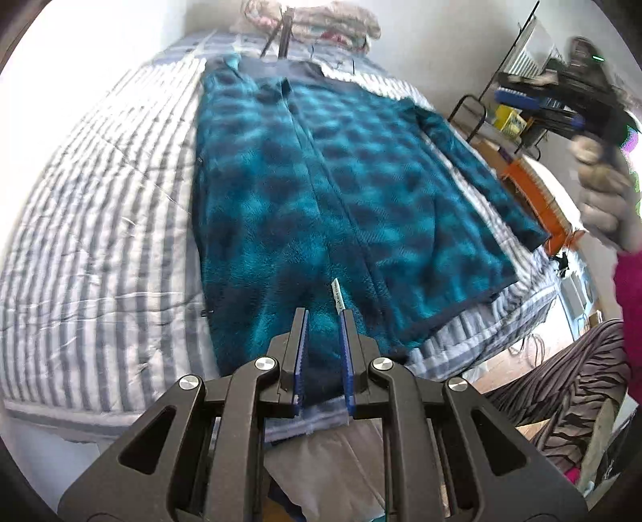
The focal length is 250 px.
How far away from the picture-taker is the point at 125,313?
143 mm

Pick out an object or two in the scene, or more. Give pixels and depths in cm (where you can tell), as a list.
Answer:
- small white label (336, 295)
- grey-and-white striped quilt (101, 208)
- teal-and-navy plaid fleece jacket (321, 193): 23.7 cm

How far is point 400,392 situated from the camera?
0.203 feet

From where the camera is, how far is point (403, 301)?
0.712 feet

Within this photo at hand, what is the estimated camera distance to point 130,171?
0.206 metres

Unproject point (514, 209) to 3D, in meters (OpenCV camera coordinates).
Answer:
(0.400, -0.098, 0.393)

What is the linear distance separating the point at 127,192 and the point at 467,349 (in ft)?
1.328

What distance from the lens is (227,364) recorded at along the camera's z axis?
146 mm

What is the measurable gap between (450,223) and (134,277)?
0.358 metres

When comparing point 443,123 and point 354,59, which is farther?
point 354,59

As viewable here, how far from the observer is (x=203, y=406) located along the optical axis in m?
0.060

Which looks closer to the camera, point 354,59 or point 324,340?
point 324,340

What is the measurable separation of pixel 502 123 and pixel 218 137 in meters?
2.698

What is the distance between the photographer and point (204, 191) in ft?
0.678

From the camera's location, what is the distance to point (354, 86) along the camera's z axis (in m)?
0.522

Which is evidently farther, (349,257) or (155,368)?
(349,257)

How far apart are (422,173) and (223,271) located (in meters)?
0.316

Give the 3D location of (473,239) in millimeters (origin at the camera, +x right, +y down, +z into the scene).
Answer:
(202, -21, 286)
